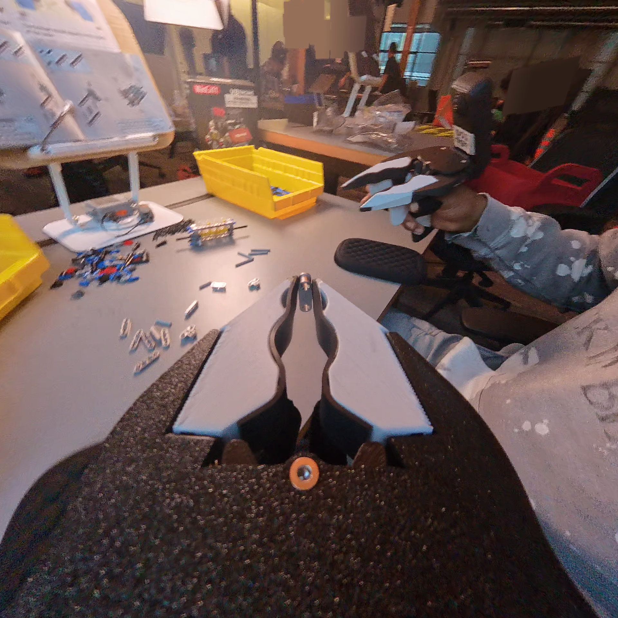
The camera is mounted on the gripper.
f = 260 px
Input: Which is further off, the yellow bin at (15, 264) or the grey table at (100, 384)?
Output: the yellow bin
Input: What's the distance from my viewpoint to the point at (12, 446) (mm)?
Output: 235 mm
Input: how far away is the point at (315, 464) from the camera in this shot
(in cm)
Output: 5.4 cm
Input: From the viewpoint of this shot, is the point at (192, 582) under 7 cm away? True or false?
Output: true
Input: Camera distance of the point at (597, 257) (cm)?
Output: 35.2 cm
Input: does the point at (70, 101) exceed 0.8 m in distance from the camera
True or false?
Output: false
